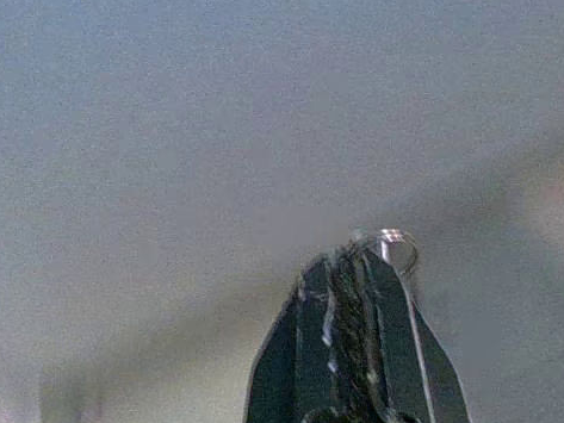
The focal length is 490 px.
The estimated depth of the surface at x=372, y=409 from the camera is 66 millimeters.
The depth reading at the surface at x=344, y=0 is 371 millimeters.
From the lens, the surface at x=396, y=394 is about 68 millimeters away.
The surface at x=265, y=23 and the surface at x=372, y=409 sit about 347 millimeters from each other.
